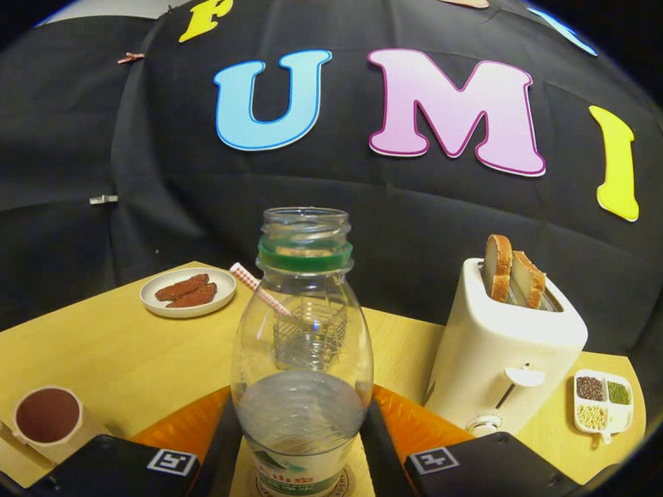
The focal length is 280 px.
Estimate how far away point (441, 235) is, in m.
0.482
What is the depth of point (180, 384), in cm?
32.0
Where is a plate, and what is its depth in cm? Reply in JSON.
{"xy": [169, 278], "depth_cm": 63.7}
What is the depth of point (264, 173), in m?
0.618
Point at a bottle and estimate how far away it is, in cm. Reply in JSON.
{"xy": [301, 357], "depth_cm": 9.2}
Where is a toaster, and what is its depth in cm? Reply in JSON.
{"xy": [511, 344], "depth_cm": 16.2}
